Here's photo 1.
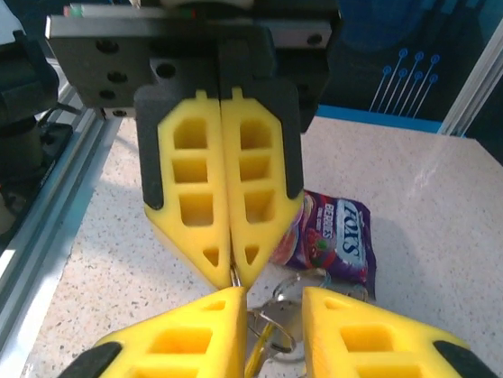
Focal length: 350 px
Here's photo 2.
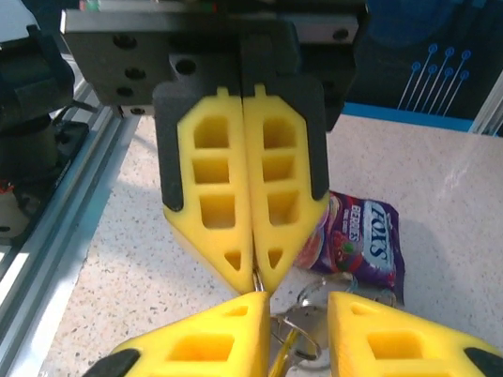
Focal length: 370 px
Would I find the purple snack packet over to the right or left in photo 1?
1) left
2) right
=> 2
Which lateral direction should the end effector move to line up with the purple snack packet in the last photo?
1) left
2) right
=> 2
